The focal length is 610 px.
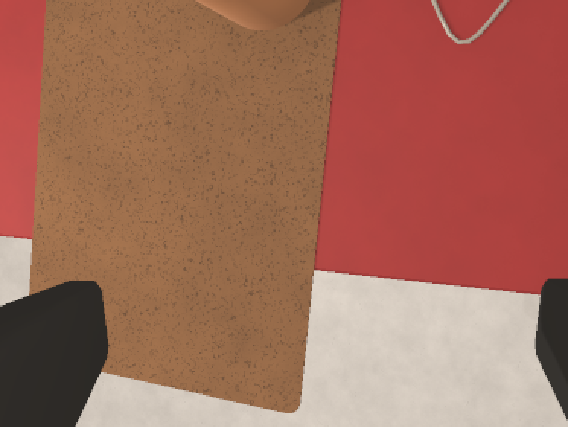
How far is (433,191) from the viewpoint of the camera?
0.419 metres

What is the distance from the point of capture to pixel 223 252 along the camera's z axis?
18.59 inches

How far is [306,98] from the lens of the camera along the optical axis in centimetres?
44.2

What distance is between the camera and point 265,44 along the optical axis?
17.65 inches

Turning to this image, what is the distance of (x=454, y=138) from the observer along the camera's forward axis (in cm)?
41.2

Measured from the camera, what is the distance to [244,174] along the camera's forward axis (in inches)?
18.17

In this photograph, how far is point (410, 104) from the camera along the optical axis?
420 mm

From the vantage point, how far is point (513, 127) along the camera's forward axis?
399mm
